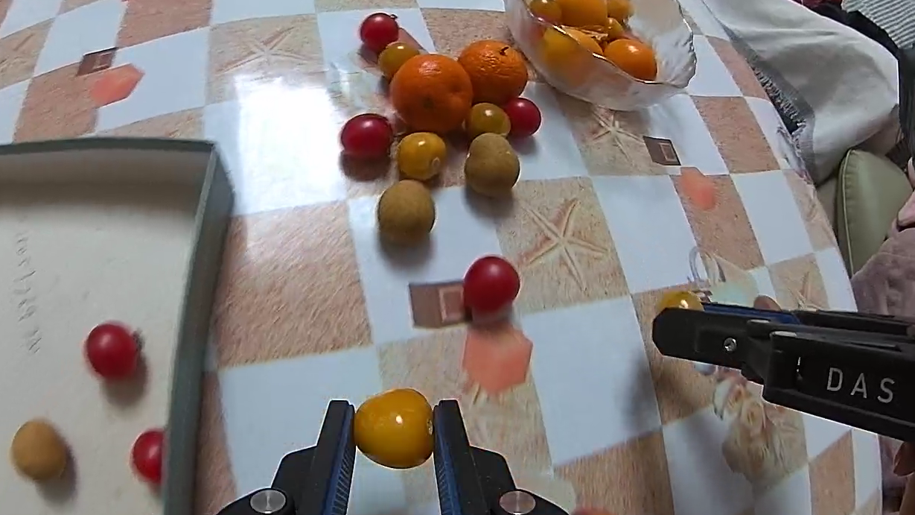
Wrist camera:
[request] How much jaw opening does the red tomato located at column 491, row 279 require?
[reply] I'd estimate 23 mm.
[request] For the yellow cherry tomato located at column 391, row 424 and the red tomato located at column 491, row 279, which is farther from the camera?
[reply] The red tomato, by depth.
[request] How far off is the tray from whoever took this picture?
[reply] Looks like 166 mm.
